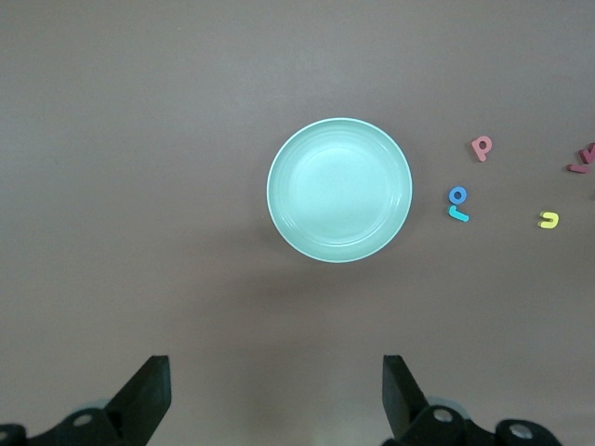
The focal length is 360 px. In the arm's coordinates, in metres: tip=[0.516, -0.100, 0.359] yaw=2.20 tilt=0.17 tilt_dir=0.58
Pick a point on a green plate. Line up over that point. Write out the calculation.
Green plate: at (338, 190)
Where the gripper would land: (294, 206)
Error right in the image ≈ 0.062 m
Error up in the image ≈ 0.023 m
Image right, in the arm's axes = (cos(yaw), sin(yaw)) = (cos(2.20), sin(2.20)) = (-0.589, 0.808)
Image up, in the arm's axes = (-sin(yaw), cos(yaw)) = (-0.808, -0.589)
Move = error right · image right + error up · image up = 0.062 · (-0.589, 0.808) + 0.023 · (-0.808, -0.589) = (-0.055, 0.037) m
Target = tip + move = (0.516, -0.100) + (-0.055, 0.037) = (0.461, -0.063) m
Length of the move = √((-0.055)² + 0.037²) = 0.066 m
Lined up already (within 0.02 m)? 0.066 ≥ 0.02, so no
